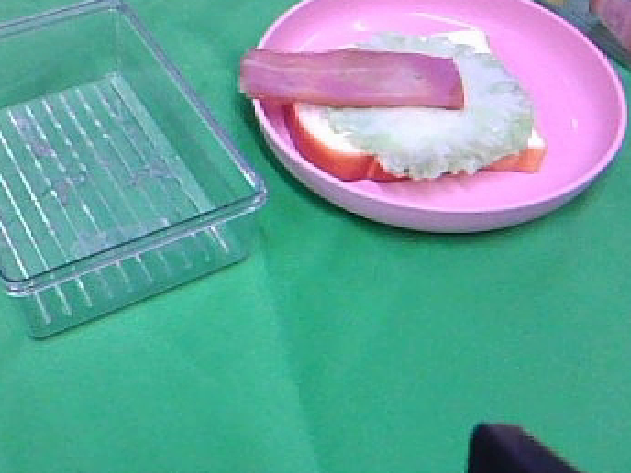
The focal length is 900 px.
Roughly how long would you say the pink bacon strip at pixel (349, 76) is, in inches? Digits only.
4.9

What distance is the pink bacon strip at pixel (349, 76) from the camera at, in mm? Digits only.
511

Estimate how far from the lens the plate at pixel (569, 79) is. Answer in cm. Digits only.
54.3

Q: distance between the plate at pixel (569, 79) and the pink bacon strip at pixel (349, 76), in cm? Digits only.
13.9

